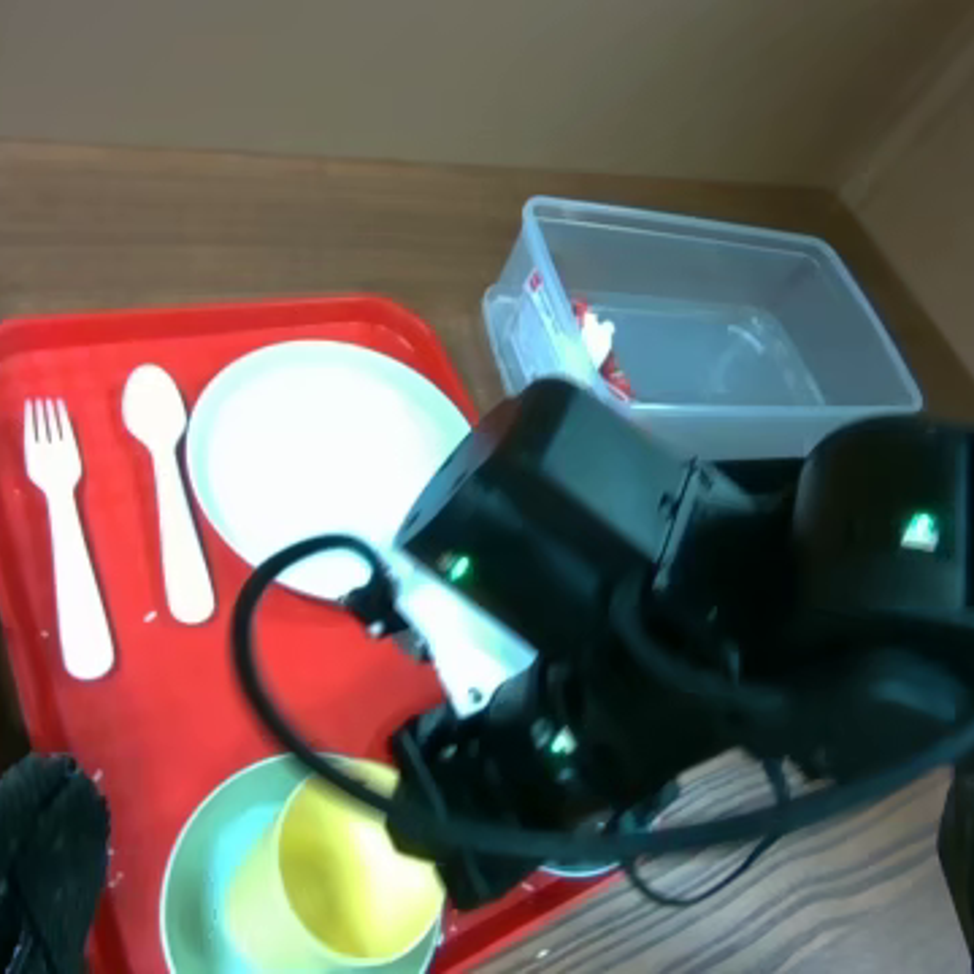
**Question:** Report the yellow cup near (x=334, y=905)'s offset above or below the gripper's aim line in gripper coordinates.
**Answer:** down 24.0 cm

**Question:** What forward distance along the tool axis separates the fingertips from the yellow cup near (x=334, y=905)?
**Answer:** 17.7 cm

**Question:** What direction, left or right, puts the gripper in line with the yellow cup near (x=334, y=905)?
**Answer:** left

